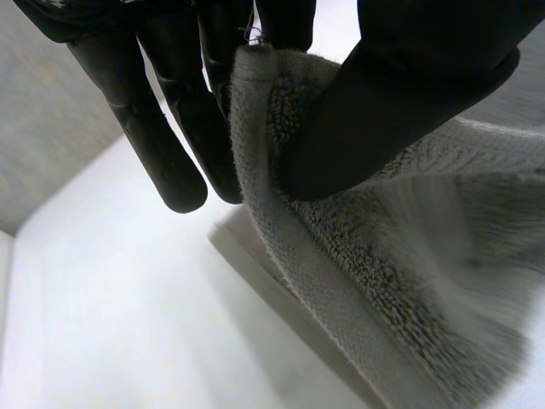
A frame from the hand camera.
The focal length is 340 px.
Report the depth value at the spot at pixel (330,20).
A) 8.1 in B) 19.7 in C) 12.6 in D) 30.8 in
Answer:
B
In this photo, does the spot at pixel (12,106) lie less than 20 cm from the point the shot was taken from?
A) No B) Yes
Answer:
A
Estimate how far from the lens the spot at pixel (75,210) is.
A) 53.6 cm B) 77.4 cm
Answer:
A
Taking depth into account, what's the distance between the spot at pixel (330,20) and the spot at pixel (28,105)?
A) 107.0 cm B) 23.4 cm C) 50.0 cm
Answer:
C
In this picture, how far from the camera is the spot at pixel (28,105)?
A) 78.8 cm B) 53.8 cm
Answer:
B
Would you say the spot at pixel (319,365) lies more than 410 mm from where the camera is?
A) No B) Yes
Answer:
A
